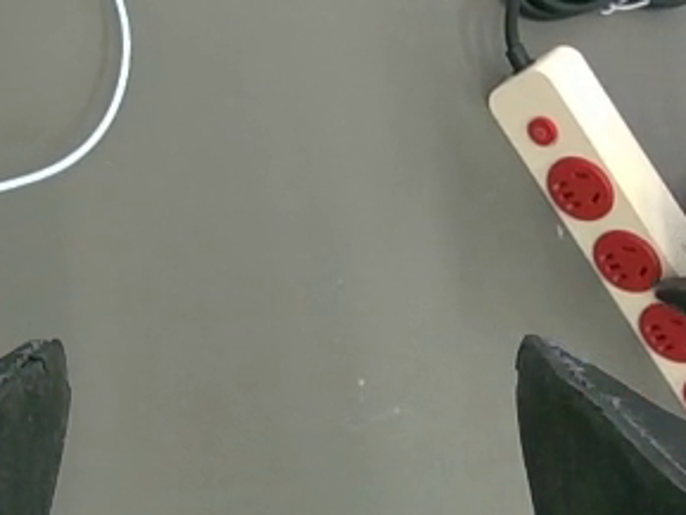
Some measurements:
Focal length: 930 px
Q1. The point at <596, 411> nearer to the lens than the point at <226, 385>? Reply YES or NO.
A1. YES.

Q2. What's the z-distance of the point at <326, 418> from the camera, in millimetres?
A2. Roughly 393 mm.

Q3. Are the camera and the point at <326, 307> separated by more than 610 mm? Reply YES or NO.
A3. NO.

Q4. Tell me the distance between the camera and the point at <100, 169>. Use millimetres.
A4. Roughly 366 mm.

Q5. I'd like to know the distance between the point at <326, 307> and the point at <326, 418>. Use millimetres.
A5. Roughly 48 mm.

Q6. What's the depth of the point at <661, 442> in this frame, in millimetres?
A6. Roughly 101 mm.

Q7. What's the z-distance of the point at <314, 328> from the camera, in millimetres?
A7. Roughly 401 mm.

